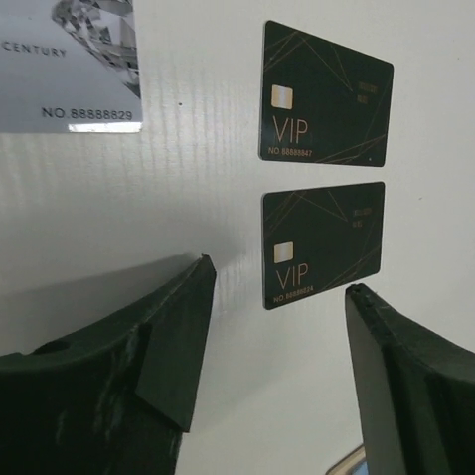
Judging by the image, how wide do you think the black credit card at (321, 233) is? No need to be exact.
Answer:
5 centimetres
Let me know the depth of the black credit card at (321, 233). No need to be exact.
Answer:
19 centimetres
